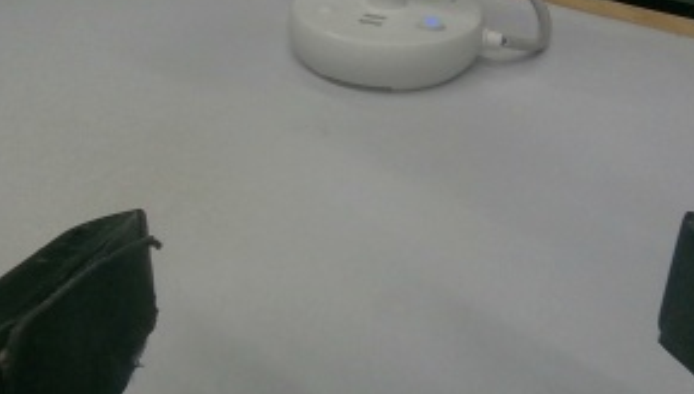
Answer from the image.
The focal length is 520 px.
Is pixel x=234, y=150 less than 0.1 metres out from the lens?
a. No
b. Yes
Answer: a
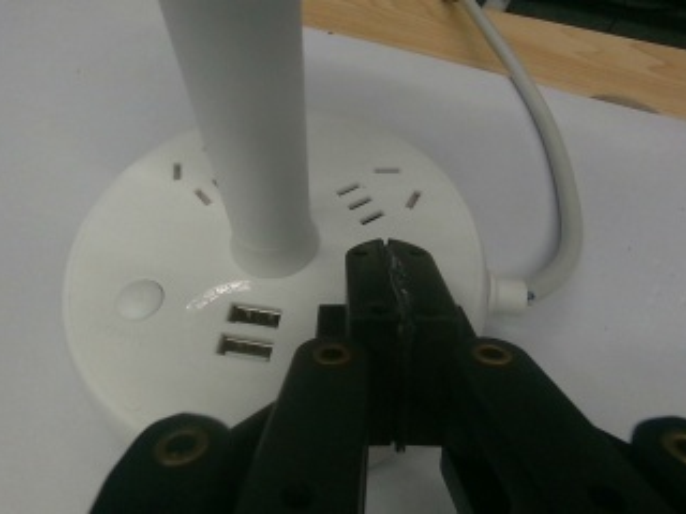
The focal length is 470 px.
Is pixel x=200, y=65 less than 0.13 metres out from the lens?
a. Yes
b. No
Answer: a
